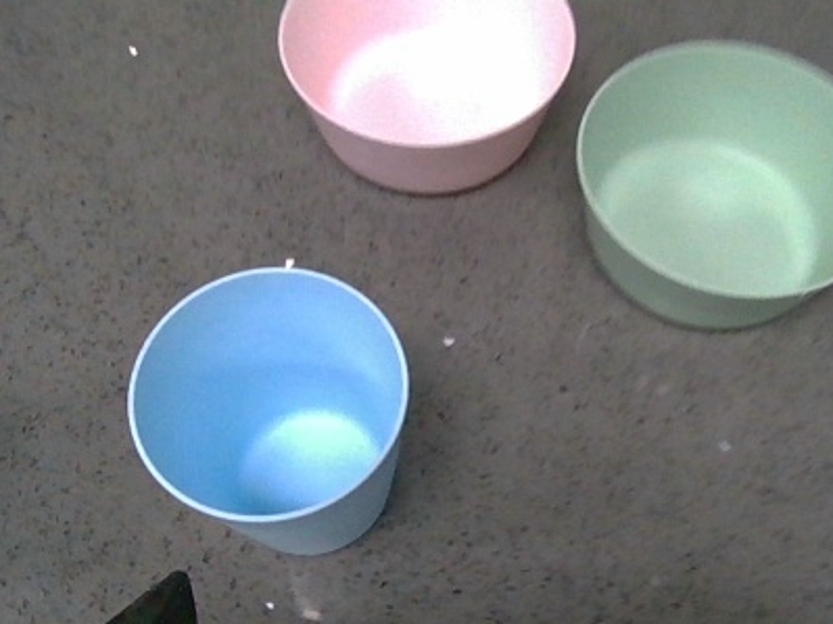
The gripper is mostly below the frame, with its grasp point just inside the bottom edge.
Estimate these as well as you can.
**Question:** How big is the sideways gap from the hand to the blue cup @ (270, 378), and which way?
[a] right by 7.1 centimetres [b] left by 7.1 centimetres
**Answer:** [b]

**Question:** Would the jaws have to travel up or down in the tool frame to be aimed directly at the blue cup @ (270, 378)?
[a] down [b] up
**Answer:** [a]

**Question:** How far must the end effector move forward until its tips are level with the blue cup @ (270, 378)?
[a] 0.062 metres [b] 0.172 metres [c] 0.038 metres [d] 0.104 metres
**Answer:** [b]

